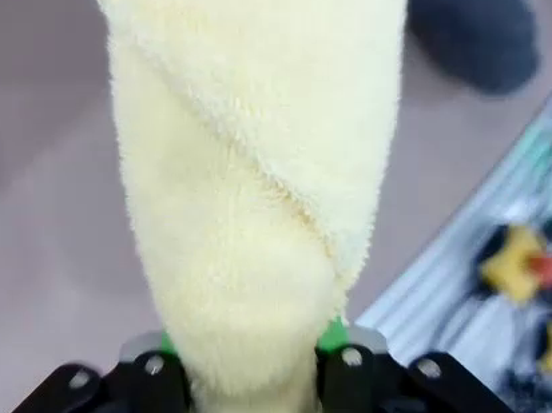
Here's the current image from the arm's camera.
Let me check the distance from the spot at pixel (38,358) to the spot at pixel (477,202).
[A] 77.5 in
[B] 31.9 in
[C] 49.7 in
[D] 20.4 in
[D]
Let me check the distance from the spot at pixel (64,209) to the spot at pixel (479,318).
[A] 21.5 in
[B] 39.4 in
[C] 11.8 in
[A]
Let me check the distance from the spot at pixel (138,131) to the spot at pixel (432,24).
[A] 10.6 in
[B] 19.8 in
[C] 5.7 in
[A]
